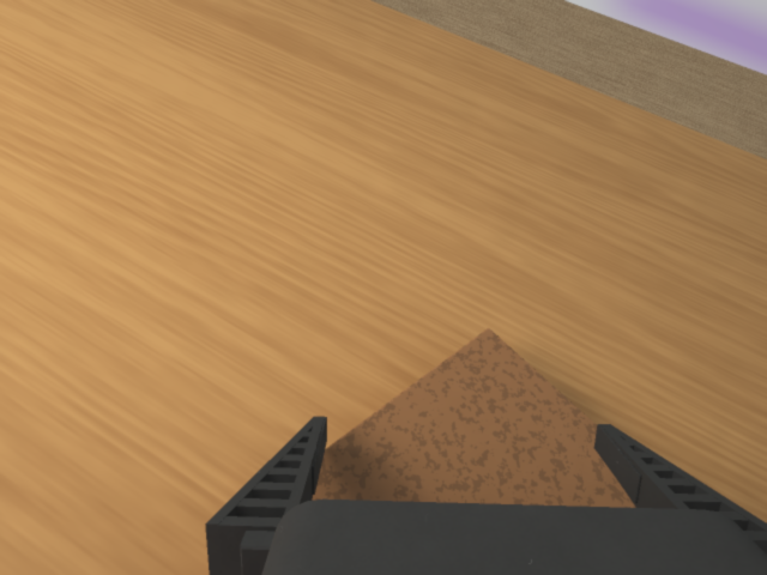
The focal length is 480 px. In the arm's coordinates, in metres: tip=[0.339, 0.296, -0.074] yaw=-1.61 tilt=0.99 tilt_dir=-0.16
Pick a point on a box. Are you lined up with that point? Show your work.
Box: at (473, 440)
Where the gripper would land if lowered vertically: (448, 449)
Offset right in the picture ≈ 0.011 m
Offset up in the picture ≈ 0.005 m
Picture right, in the arm's axes = (cos(yaw), sin(yaw)) = (cos(-1.61), sin(-1.61)) = (-0.039, -0.999)
Picture up, in the arm's axes = (-sin(yaw), cos(yaw)) = (0.999, -0.039)
Move = offset right * picture right + offset up * picture up = 0.011 * (-0.039, -0.999) + 0.005 * (0.999, -0.039) = (0.005, -0.011) m
New position = tip + move = (0.339, 0.296) + (0.005, -0.011) = (0.344, 0.285) m
Length of the move = sqrt(0.005^2 + (-0.011)^2) = 0.012 m
Lined up (within 0.02 m)? 0.012 < 0.02, so yes
